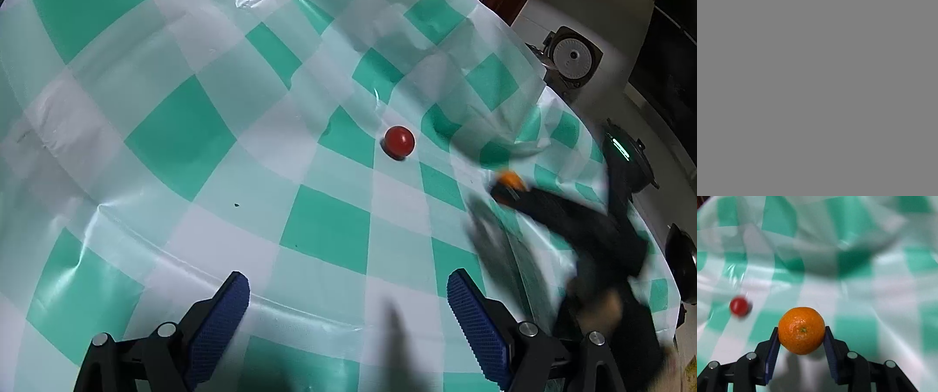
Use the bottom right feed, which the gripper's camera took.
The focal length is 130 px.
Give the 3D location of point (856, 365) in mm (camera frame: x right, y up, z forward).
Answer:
(23, -41, 66)

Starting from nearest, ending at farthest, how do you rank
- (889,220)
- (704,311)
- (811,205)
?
(811,205)
(889,220)
(704,311)

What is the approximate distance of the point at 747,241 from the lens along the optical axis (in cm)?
18.5

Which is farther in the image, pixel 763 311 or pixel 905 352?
pixel 763 311

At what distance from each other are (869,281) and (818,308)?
0.083 m

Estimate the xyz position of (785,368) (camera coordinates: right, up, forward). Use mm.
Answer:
(-34, -82, 125)

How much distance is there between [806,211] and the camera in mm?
117

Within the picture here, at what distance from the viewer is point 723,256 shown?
0.678 ft

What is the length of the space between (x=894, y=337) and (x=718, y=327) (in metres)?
0.259

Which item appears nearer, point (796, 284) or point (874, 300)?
point (874, 300)

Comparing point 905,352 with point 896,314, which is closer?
point 905,352

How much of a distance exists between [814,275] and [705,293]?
0.683ft

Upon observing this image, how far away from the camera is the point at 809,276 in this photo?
21.4cm

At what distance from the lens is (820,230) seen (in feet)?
0.422

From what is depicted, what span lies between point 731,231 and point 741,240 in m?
0.025

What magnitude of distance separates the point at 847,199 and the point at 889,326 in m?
0.156

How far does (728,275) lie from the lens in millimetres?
209

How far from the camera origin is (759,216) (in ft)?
0.477

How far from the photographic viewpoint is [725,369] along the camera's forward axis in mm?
59

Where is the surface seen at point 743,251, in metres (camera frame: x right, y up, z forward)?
(-0.132, 0.078, 0.201)

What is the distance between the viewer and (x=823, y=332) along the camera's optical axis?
106mm

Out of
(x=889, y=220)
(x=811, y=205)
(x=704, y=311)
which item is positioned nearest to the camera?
(x=811, y=205)

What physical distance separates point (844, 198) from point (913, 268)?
13.4 cm
